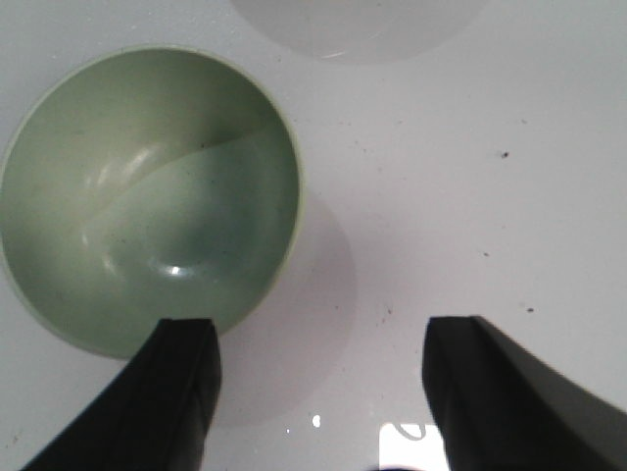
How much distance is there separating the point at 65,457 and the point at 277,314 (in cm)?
18.5

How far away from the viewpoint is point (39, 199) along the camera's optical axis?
243mm

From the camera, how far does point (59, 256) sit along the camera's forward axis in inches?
9.57

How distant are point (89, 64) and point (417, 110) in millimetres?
172

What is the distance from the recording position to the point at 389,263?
0.259m

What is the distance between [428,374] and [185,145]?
0.209 m

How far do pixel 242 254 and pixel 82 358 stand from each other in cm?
10.0

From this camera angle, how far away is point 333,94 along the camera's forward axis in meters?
0.279

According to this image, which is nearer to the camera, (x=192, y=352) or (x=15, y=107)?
(x=192, y=352)

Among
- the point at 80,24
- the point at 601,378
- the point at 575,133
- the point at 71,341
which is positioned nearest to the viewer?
the point at 71,341

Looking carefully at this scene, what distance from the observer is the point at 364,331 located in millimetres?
253

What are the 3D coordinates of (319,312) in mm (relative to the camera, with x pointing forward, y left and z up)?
(256, -5, -47)

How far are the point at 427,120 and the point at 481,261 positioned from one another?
3.30 inches

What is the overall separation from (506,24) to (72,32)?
25.8 centimetres

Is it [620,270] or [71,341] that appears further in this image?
[620,270]

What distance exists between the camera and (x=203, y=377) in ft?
0.328

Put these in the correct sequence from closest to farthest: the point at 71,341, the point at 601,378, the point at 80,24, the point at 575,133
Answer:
the point at 71,341
the point at 601,378
the point at 575,133
the point at 80,24

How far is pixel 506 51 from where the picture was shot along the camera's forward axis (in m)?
0.279

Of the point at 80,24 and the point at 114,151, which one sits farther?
the point at 80,24

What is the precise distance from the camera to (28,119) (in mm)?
232

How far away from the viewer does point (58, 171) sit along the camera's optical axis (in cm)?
25.1

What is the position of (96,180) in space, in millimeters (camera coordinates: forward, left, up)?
(275, 121, 25)

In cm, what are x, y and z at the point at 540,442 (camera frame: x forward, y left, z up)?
(7.6, -3.6, -3.4)
